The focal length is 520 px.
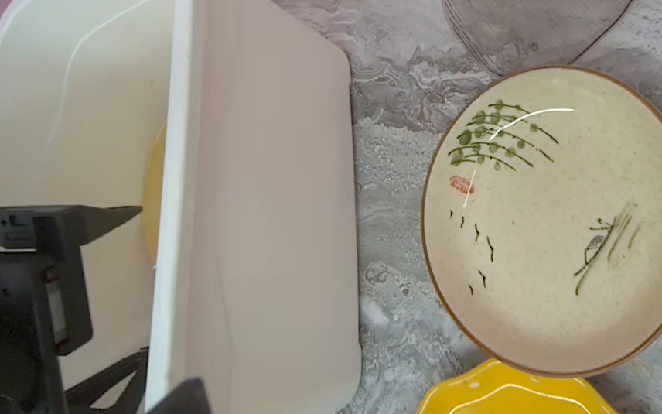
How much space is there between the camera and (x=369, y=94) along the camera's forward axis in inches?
17.66

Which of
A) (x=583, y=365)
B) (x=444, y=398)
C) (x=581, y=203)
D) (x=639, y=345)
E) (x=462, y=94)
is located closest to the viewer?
(x=639, y=345)

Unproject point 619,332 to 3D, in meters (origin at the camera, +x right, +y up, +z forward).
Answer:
(0.167, -0.070, 0.289)

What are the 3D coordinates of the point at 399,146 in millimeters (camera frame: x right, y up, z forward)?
(57, 46, 423)

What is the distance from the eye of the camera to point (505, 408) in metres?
0.34

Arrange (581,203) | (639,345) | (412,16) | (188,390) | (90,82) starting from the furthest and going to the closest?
(90,82) → (412,16) → (581,203) → (639,345) → (188,390)

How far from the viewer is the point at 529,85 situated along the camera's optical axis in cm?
32.8

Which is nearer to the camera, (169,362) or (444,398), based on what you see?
(169,362)

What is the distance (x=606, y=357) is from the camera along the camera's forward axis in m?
0.28

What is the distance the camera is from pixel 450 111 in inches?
15.57

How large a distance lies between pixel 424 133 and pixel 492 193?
7.8 centimetres

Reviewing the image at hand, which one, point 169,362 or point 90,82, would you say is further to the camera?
point 90,82

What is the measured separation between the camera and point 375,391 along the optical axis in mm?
418

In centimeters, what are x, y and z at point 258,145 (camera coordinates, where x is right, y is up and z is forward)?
(-4.2, 3.8, 35.0)

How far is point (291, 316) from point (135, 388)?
4.15 inches

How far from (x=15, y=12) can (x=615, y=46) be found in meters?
0.45

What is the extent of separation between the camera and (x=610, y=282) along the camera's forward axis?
0.995ft

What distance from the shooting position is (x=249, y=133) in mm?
344

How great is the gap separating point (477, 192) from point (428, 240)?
48mm

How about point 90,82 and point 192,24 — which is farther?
point 90,82

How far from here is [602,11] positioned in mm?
321

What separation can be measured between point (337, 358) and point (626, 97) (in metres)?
0.26

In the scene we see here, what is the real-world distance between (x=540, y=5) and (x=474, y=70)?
0.07 meters
